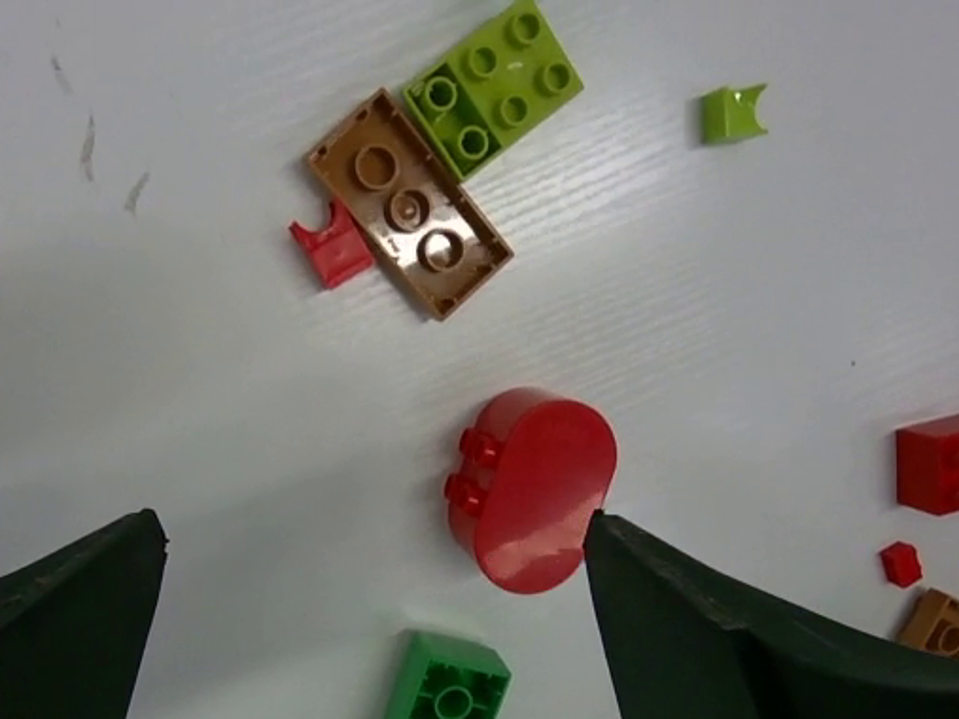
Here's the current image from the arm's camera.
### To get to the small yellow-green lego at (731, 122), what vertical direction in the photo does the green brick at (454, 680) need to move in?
up

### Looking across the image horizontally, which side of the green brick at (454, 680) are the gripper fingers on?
left

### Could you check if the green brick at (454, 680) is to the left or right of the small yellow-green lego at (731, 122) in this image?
left

